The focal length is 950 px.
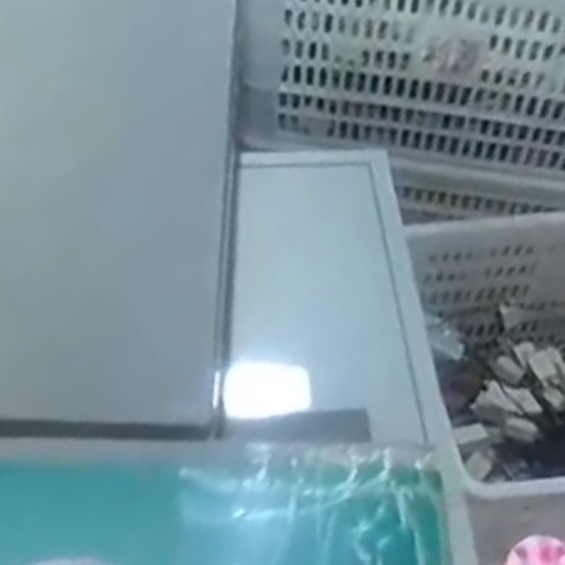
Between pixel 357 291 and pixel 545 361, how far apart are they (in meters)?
0.465

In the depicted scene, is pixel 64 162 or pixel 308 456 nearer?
pixel 308 456

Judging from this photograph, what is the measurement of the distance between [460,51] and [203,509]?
0.771 metres

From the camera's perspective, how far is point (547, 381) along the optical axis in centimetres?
122.3

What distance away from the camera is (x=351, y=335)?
2.815 feet

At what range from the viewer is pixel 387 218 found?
35.96 inches

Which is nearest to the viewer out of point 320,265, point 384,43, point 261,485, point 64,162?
point 261,485

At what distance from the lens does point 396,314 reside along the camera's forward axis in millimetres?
858

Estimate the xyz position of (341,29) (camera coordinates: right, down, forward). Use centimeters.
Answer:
(6.9, -29.4, 108.4)

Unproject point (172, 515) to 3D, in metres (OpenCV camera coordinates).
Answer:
(-0.050, 0.106, 0.443)

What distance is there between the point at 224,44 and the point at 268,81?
521 millimetres

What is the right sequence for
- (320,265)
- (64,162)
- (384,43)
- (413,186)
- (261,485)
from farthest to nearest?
(413,186)
(384,43)
(320,265)
(64,162)
(261,485)

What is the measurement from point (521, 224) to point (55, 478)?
2.826 feet

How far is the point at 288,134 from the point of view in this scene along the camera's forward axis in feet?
3.954

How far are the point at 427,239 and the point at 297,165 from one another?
305 millimetres

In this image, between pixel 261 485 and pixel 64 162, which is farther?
pixel 64 162

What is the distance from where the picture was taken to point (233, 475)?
1.492 feet

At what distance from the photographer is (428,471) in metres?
0.466

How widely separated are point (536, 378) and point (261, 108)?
1.613 feet

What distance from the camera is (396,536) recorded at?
17.28 inches

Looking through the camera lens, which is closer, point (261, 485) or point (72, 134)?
point (261, 485)

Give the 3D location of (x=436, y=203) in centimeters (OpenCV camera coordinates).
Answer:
(20.5, -10.6, 125.7)

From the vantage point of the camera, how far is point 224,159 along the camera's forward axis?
0.591 meters
